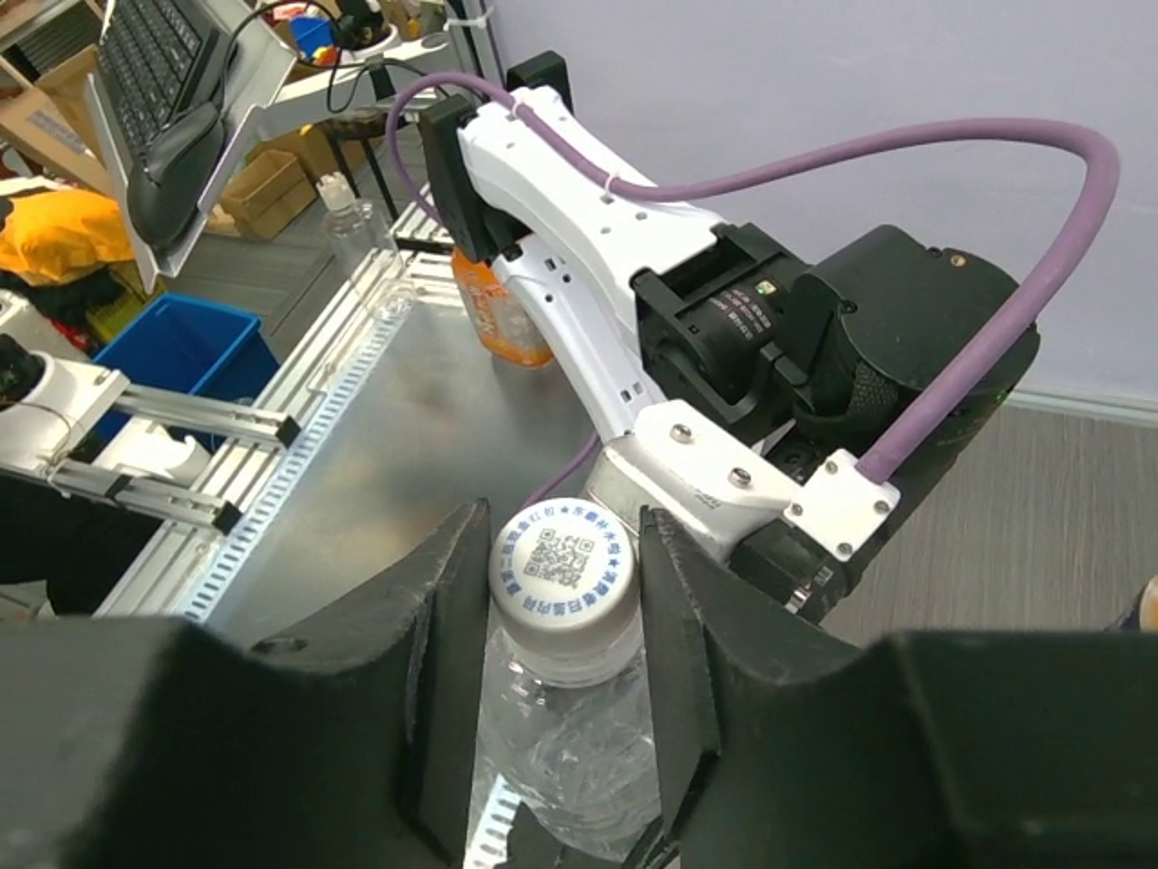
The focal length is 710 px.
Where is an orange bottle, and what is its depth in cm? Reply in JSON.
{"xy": [503, 317], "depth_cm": 73.5}
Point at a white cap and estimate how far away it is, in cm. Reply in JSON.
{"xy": [561, 565], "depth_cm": 13.3}
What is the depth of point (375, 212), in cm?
80.9
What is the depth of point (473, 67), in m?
0.644
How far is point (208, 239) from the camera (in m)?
2.552
